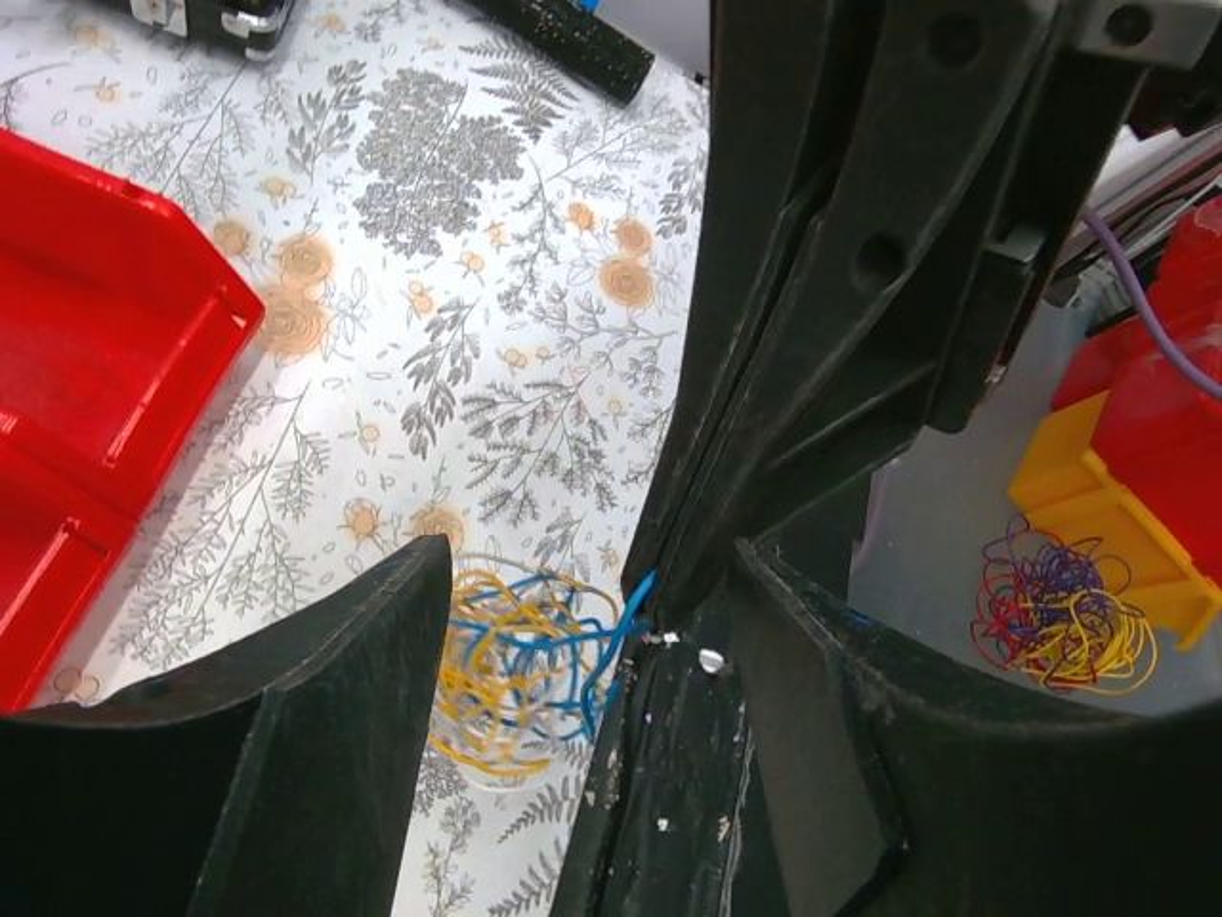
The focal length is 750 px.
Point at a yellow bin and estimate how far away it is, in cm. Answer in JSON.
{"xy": [1062, 486], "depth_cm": 53.9}
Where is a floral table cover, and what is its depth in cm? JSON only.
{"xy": [461, 234], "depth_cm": 46.5}
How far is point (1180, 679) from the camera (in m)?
0.58
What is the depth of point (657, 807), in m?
0.39
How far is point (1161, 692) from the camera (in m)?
0.57
